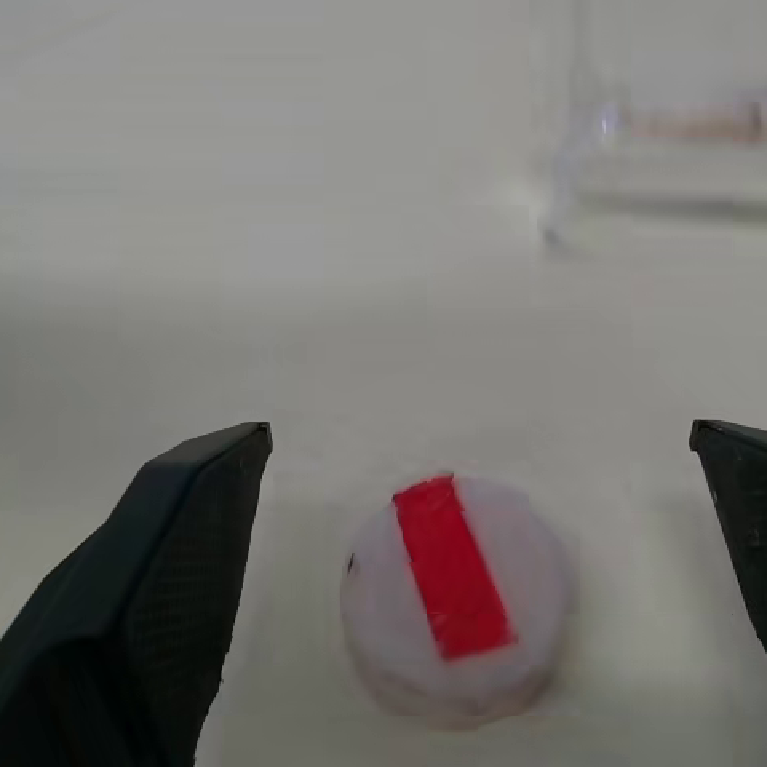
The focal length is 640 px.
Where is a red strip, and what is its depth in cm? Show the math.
Location: (454, 596)
Endpoints: (420, 484), (479, 652)
Apparent span = √((479 − 420)² + (652 − 484)²) = 178 px
Physical span ≈ 2.6 cm
Depth = focal length × physical span ÷ apparent span = 640 × 2.6 ÷ 178 = 9.3 cm
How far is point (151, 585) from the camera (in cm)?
6.1
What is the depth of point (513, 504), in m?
0.101
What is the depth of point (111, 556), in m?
0.061
